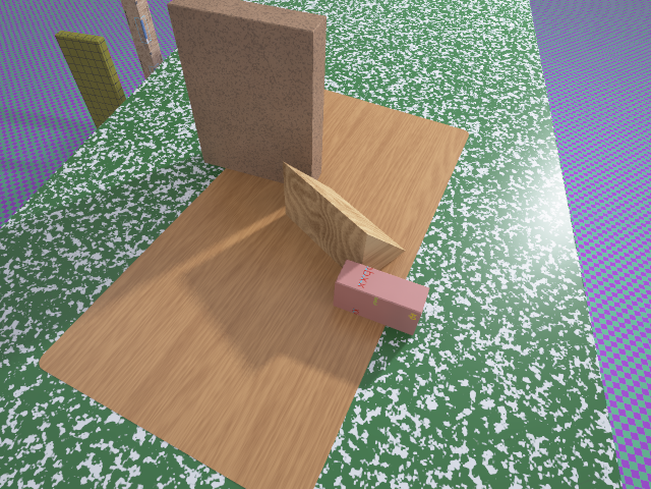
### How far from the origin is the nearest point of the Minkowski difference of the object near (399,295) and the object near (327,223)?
about 0.004m

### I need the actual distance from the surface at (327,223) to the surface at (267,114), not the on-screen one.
about 0.113m

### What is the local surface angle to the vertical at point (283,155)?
about 0°

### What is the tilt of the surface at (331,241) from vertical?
about 0°

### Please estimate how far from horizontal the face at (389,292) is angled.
about 0°

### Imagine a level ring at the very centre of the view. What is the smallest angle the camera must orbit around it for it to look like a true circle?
about 40°

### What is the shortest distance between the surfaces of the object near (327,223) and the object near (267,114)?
about 0.009m

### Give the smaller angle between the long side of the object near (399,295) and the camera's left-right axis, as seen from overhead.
about 23°

